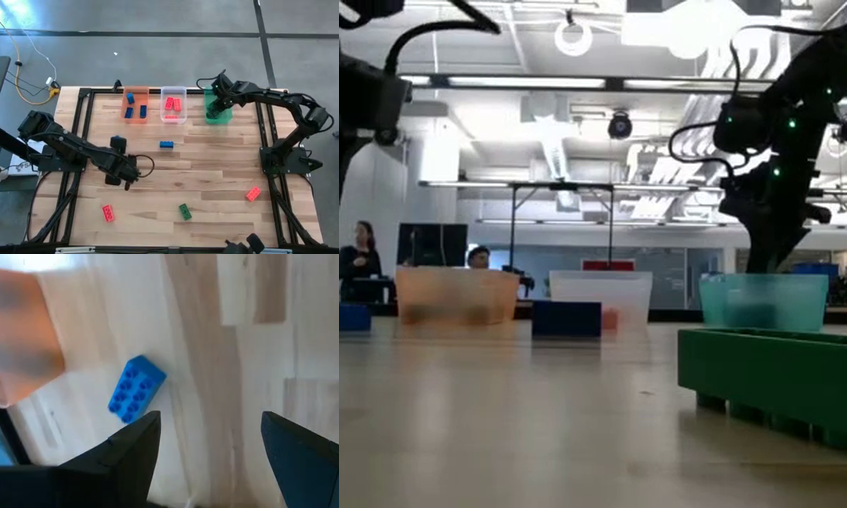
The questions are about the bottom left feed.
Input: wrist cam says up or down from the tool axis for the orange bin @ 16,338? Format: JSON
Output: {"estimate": "up"}
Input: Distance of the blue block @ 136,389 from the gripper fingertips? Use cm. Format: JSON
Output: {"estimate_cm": 11.8}
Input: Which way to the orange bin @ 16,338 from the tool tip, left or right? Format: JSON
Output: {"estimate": "left"}
